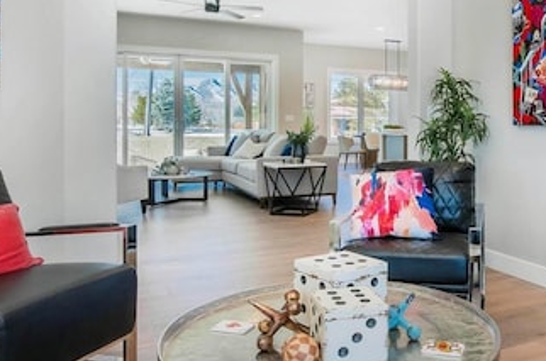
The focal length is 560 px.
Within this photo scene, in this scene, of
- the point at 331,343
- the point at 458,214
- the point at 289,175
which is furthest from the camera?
the point at 289,175

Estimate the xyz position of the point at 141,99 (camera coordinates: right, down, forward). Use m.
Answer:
(-2.18, -1.41, 10.36)

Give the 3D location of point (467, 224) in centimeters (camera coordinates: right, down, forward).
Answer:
(112, 26, 313)

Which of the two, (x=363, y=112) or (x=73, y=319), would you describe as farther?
(x=363, y=112)

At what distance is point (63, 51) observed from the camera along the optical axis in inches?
137

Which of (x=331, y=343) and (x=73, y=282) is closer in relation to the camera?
(x=331, y=343)

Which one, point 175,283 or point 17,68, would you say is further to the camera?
point 175,283

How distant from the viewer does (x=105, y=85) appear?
362cm

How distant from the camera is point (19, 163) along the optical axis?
10.7 ft

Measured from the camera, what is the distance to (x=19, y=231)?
2666 mm

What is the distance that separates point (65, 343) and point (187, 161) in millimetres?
7136

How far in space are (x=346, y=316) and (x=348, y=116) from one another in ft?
39.0

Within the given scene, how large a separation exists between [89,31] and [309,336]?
8.60 ft

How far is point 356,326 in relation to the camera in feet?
4.97

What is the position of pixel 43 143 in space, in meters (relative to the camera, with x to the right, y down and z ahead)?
(-1.22, -0.21, 3.40)

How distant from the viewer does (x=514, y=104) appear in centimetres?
369

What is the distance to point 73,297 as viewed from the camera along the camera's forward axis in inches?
89.1

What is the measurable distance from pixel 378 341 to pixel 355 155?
36.2 ft

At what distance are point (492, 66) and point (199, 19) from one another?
23.0ft

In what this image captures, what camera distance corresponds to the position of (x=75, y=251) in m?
3.53

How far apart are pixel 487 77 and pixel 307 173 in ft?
11.9

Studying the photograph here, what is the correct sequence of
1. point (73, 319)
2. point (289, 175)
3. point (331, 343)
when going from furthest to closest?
1. point (289, 175)
2. point (73, 319)
3. point (331, 343)

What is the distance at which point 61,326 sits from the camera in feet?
7.24
